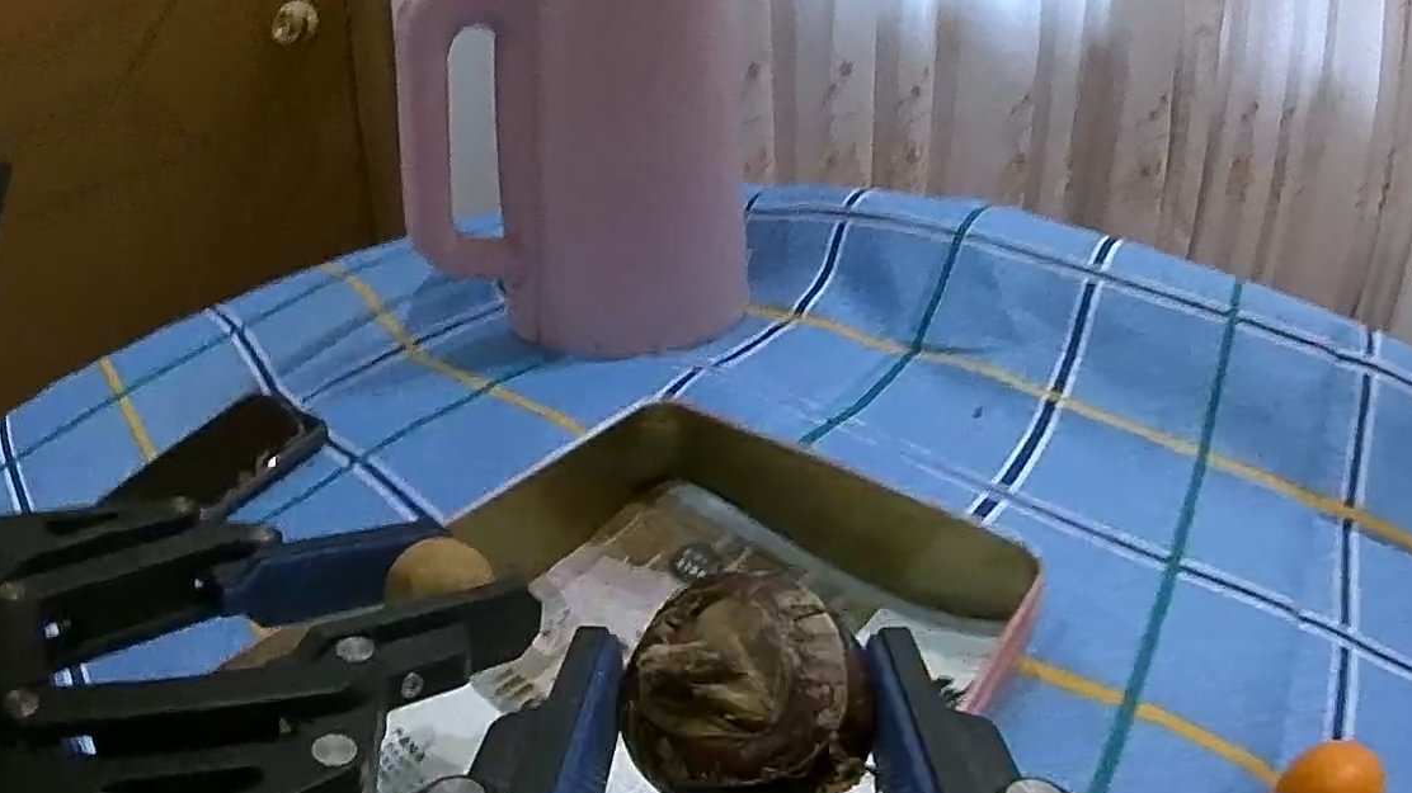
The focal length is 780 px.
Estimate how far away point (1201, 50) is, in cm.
110.8
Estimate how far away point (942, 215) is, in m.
0.427
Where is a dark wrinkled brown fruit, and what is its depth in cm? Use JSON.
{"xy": [744, 709], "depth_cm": 10.1}
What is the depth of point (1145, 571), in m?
0.259
